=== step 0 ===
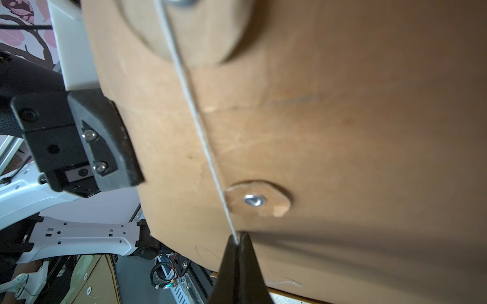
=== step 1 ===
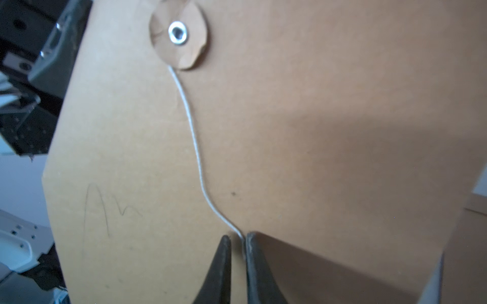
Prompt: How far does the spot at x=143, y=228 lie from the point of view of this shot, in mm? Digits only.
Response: 119

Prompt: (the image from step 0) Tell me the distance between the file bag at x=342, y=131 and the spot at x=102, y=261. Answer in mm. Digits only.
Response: 1014

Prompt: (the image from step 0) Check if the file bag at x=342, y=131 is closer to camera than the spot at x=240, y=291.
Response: yes

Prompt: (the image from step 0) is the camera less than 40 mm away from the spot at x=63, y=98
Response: no

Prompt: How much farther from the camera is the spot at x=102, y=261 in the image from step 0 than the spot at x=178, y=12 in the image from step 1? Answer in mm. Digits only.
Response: 645

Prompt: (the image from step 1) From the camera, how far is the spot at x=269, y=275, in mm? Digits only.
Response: 65

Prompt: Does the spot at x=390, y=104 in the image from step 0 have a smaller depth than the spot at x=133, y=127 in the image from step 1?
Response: yes

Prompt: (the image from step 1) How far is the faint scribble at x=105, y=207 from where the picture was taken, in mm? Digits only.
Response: 126

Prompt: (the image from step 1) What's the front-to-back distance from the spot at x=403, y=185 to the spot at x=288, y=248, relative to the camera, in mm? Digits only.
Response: 23

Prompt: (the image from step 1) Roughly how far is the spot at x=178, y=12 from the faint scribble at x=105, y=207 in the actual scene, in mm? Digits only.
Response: 132

